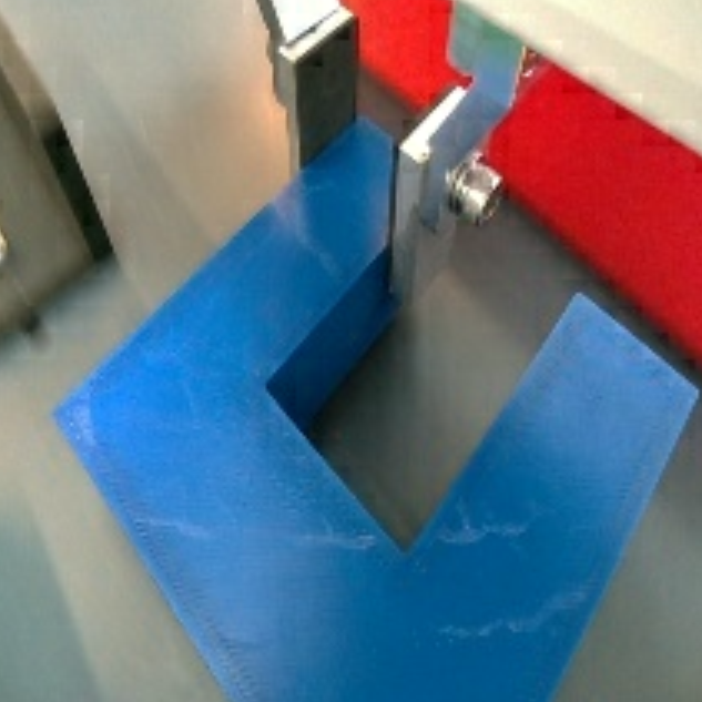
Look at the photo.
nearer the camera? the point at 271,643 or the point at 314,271 the point at 271,643
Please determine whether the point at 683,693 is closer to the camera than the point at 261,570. nope
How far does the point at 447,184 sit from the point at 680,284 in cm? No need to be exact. 8 cm
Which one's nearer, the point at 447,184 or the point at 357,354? the point at 447,184
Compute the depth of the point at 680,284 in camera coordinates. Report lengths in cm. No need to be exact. 15 cm
